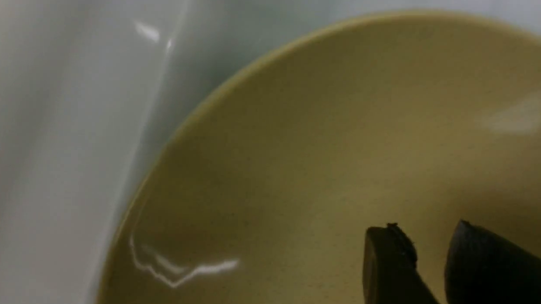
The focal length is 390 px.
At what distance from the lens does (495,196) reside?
0.606 ft

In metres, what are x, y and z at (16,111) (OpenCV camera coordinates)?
(-0.115, -0.018, 0.180)

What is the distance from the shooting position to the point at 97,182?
188 millimetres

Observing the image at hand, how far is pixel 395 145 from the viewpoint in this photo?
0.18 metres

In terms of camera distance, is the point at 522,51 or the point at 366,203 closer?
the point at 522,51

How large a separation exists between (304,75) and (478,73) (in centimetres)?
6.6

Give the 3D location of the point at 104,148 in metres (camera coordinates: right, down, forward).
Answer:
(-0.078, -0.001, 0.188)

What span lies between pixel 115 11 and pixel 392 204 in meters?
0.16

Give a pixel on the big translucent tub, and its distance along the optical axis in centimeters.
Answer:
(60, 148), 18.4 centimeters

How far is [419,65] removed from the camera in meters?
0.14

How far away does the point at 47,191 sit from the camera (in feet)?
0.60

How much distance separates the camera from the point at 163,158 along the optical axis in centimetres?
11.4

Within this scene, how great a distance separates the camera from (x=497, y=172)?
0.585 feet

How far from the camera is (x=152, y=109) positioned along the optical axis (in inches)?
7.50

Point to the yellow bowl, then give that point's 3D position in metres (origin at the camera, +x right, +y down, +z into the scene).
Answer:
(320, 148), at (0.022, -0.001, 0.172)

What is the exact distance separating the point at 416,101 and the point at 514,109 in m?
0.04

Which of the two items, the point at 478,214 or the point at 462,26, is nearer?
the point at 462,26

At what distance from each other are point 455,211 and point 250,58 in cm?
12.8
